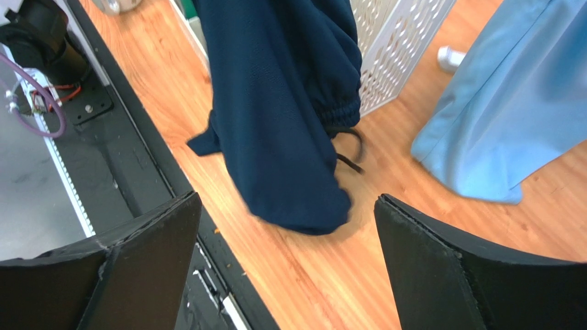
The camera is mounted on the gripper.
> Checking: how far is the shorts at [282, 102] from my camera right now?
0.251m
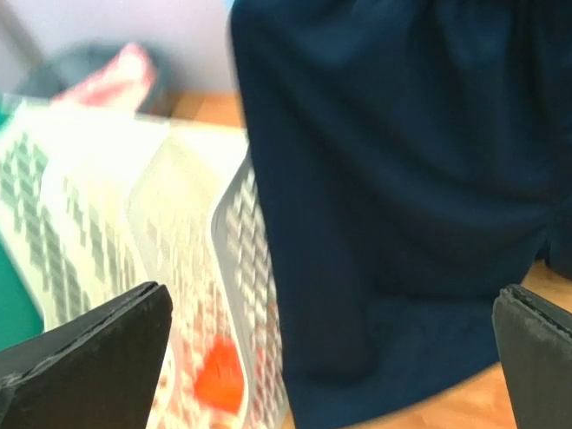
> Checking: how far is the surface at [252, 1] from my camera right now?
0.301m
